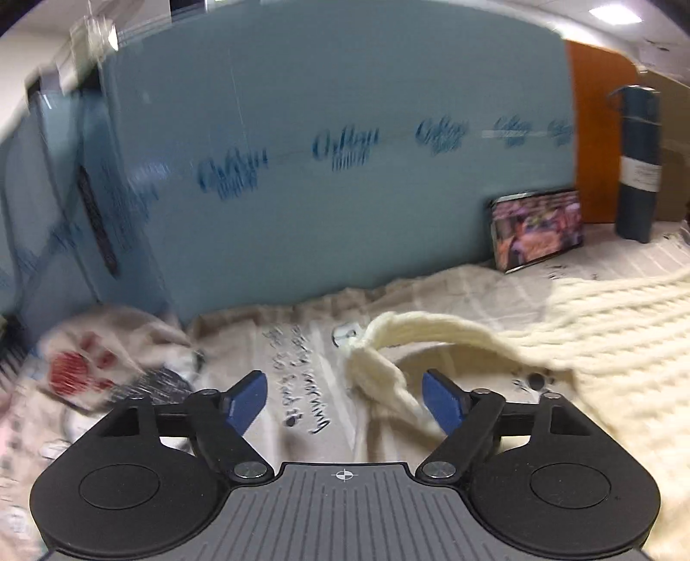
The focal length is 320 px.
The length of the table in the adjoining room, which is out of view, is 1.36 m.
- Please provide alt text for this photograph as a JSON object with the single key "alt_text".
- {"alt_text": "A black gripper in front of cream textured fabric on a patterned cloth, with a blue panel, a lit screen and a dark blue bottle behind."}
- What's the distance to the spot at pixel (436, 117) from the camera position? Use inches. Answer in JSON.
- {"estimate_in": 8.7}
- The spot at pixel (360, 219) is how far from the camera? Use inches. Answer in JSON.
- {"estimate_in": 9.6}
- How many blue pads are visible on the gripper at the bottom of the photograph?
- Two
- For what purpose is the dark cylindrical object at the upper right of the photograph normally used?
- Holding drinks
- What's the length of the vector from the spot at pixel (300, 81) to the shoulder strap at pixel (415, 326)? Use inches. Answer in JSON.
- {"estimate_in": 7.1}
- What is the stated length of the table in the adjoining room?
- 1.36 m
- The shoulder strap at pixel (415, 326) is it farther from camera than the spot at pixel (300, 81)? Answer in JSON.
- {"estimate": false}
